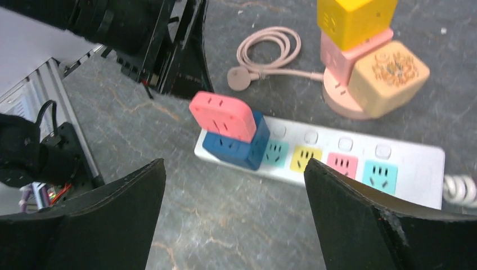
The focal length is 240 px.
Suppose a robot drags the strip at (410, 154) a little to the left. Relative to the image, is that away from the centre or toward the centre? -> toward the centre
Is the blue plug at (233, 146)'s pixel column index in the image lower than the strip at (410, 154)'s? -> yes
